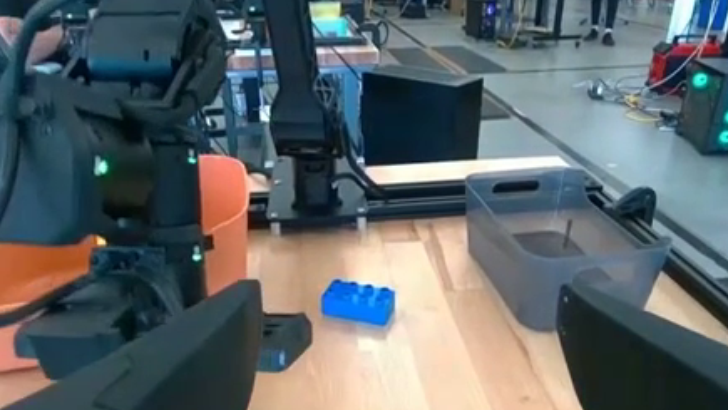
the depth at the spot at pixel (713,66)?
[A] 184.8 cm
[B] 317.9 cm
B
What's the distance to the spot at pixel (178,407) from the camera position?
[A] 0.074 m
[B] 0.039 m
A
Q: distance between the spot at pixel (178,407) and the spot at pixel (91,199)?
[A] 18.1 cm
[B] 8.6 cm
A
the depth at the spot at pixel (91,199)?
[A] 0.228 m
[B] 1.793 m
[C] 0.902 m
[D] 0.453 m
A
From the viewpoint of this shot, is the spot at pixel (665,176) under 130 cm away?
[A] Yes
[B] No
B
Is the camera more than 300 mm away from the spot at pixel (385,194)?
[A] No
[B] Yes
B
